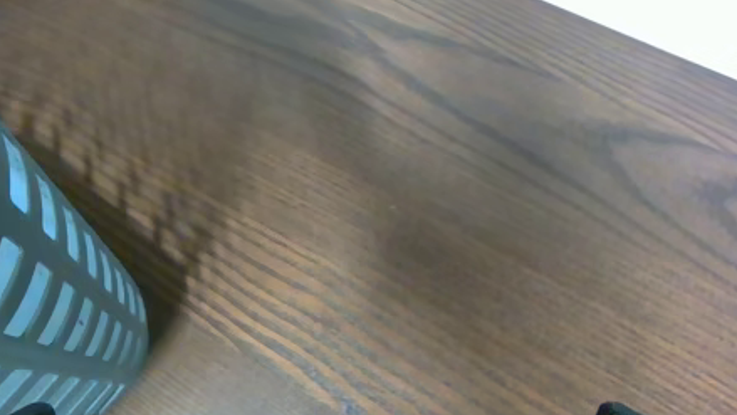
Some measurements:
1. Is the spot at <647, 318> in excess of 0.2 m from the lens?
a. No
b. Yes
b. Yes
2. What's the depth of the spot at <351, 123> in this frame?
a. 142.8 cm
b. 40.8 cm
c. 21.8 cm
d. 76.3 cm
b. 40.8 cm
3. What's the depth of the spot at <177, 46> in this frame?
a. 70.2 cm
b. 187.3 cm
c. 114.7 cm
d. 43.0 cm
d. 43.0 cm
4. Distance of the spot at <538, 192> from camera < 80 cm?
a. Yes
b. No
a. Yes
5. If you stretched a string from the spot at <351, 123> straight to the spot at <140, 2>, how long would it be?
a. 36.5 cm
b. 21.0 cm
b. 21.0 cm
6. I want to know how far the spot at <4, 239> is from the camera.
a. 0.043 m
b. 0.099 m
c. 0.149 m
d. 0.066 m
c. 0.149 m
